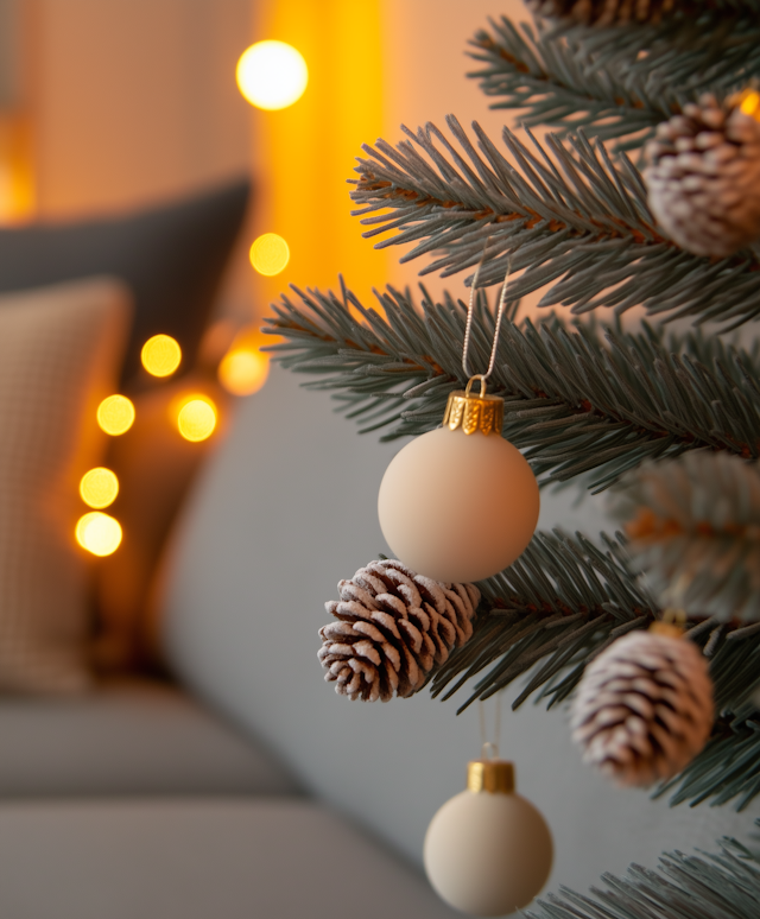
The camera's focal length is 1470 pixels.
Could a parallel gripper set to 70mm close around the snow-dusted pine cone at (392, 629)?

Yep.

Along the viewing direction, how far away is the small round ornament at (461, 495)? Report lengths in millimeters.

Around 557mm.

Jaw opening for the frosted pine cone at (644, 708)? Report lengths in millimeters.

Around 50mm.

What's the depth to the frosted pine cone at (644, 708)? Report lengths in millimeters.

Around 461mm.

